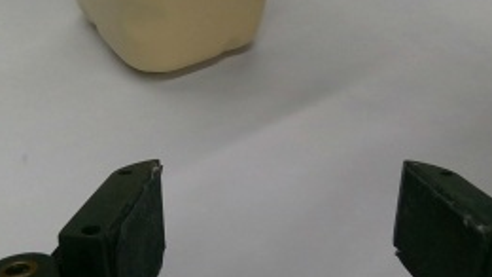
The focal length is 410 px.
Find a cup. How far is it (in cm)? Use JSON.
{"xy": [171, 12], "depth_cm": 17.6}
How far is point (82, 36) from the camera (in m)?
0.219
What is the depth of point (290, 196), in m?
0.180
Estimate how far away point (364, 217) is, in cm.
18.0
